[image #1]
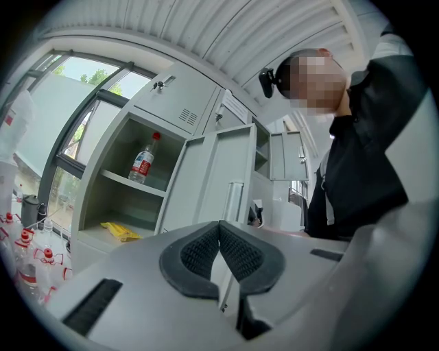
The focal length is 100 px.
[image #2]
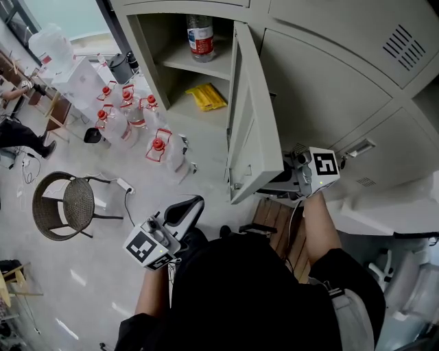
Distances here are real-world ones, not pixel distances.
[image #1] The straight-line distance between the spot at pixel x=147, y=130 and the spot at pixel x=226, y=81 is 58 inches.
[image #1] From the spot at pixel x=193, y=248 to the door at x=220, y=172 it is 7 inches.
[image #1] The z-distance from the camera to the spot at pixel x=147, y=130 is 15 inches.
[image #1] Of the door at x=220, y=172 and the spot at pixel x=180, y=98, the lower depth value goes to the door at x=220, y=172.
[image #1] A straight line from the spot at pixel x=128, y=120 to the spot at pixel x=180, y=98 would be 9 inches long.
